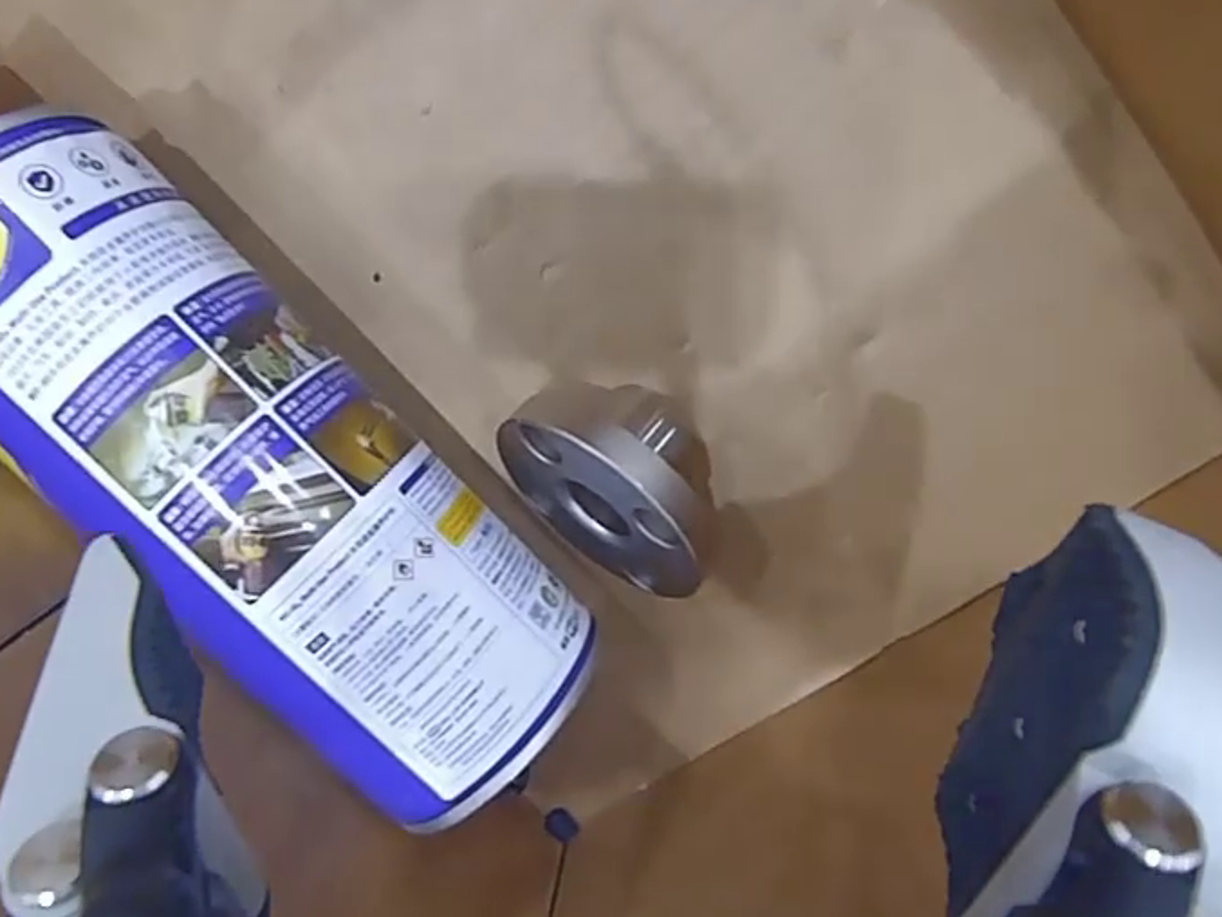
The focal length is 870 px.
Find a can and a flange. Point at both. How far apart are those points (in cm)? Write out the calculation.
Can: at (195, 428), depth ≈ 15.6 cm
Flange: at (609, 497), depth ≈ 17.8 cm
Gap in the image plane ≈ 7.6 cm
Depth gap = 17.8 - 15.6 = 2.2 cm
Straight-line distance = √(gap in the image plane² + depth gap²) = √(7.6² + 2.2²) = 7.9 cm
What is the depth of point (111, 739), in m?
0.087
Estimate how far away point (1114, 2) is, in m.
0.140
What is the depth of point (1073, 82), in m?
0.164
